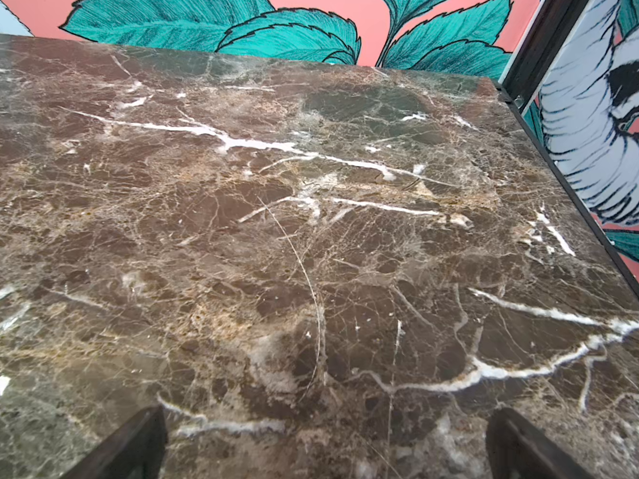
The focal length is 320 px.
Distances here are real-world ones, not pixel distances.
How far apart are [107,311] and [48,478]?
0.070 meters

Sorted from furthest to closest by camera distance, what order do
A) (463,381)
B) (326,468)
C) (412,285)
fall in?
(412,285) → (463,381) → (326,468)

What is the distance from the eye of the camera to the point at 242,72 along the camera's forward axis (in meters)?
0.336

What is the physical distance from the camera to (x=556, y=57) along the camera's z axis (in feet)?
1.235

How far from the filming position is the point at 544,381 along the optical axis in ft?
0.568

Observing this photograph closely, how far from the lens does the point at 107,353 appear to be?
0.162 meters

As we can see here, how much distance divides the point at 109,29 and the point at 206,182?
27.6cm

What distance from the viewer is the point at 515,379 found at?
0.173 m

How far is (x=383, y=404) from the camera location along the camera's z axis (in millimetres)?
160

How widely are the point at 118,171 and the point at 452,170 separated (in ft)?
0.855

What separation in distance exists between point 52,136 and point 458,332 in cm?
31.9

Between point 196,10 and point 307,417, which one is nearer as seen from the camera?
point 307,417

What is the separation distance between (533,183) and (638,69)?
0.147 m

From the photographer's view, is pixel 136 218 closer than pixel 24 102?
Yes

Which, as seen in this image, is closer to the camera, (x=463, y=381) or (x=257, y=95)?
(x=463, y=381)

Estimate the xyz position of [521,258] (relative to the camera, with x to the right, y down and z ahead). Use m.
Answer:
(0.141, 0.012, 0.223)

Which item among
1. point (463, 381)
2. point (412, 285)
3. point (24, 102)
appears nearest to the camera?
point (463, 381)

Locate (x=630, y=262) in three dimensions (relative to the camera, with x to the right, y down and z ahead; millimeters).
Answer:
(280, 19, 287)

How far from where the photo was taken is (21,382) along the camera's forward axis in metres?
0.152

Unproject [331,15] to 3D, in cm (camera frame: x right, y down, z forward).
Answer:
(1.4, -23.9, 37.1)

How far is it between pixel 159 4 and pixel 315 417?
41.7 cm

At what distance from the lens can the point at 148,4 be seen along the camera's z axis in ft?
1.175

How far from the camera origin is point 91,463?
0.229 ft
